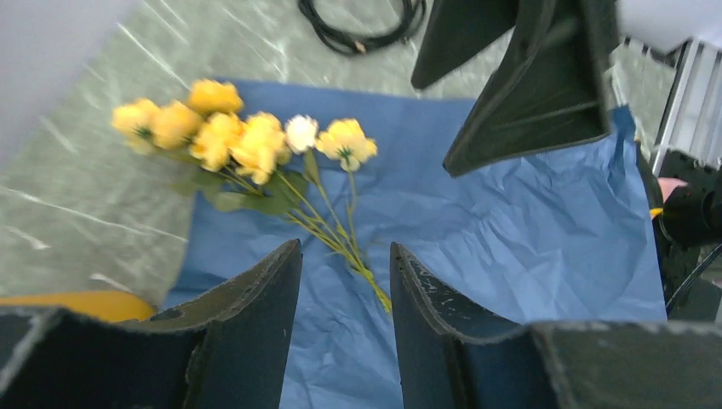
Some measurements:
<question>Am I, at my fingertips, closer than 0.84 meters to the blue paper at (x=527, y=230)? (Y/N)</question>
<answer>Y</answer>
